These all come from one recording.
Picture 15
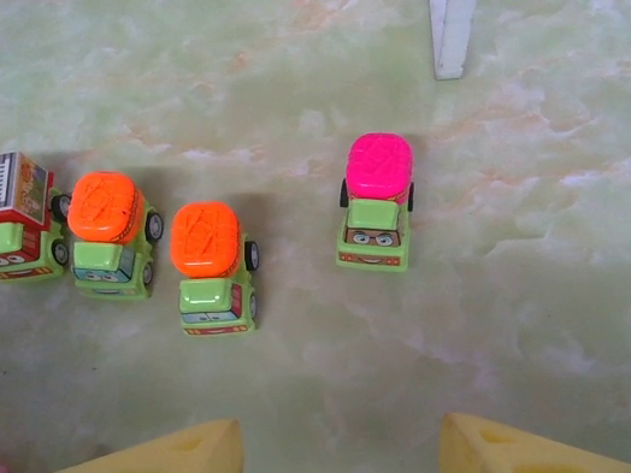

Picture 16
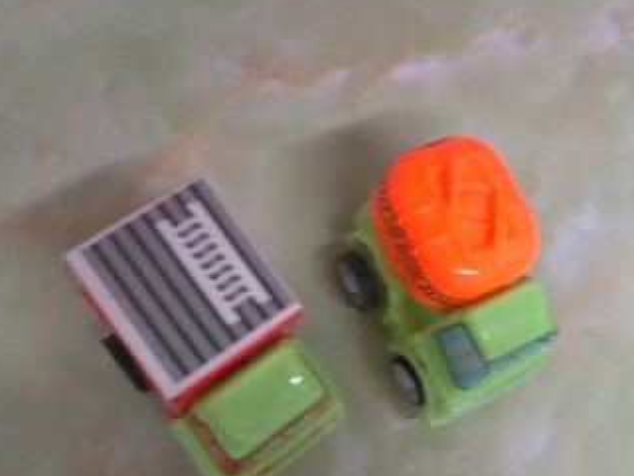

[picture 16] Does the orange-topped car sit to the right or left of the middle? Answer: right
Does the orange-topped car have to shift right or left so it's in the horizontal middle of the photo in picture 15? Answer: right
